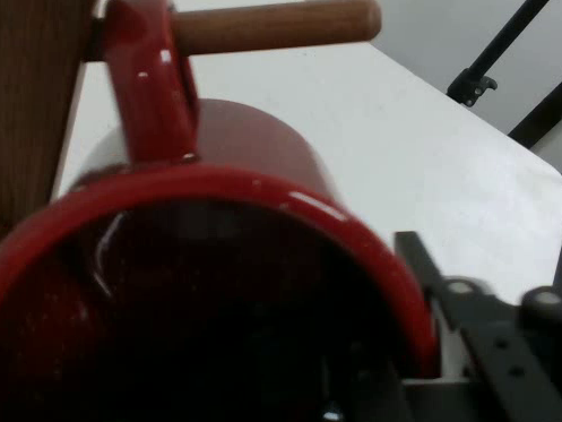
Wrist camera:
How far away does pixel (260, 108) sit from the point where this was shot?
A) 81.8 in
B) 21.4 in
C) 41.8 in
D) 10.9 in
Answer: B)
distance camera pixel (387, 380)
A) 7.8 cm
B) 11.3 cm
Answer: B)
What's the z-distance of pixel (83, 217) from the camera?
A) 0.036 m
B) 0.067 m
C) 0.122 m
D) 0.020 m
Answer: C)
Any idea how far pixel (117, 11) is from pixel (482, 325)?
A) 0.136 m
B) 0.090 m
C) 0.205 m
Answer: B)
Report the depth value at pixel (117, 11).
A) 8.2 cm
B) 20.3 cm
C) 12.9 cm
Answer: C)
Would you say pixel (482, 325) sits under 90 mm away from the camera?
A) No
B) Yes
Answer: A)
